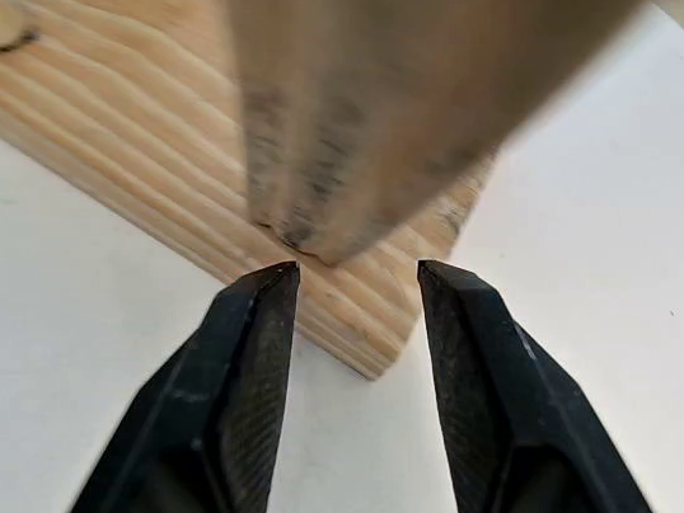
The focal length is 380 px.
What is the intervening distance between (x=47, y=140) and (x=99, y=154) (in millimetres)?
19

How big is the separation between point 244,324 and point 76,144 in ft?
0.359

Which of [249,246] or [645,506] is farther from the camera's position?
[249,246]

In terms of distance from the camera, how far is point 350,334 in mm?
114

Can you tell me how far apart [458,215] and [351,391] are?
0.073 metres

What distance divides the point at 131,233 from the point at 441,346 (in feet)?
0.371

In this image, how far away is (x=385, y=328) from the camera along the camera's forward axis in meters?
0.116

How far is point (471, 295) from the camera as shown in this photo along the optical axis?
7.0 centimetres

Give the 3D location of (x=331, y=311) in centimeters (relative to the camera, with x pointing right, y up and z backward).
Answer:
(-0.3, -1.6, -11.4)

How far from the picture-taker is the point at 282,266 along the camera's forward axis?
0.290 ft

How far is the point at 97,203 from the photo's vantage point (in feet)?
0.455

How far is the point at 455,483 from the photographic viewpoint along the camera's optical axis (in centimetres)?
7.1

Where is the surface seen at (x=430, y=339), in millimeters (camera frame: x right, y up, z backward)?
(20, -19, -86)

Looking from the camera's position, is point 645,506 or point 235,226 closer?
point 645,506

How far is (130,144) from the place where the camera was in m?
0.133

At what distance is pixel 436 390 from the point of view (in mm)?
83

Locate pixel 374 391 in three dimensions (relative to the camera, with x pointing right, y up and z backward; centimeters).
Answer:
(1.0, -4.3, -12.2)

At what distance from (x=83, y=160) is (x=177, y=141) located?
0.101ft

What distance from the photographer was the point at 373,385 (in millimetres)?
123

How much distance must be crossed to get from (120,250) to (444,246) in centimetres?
11.1
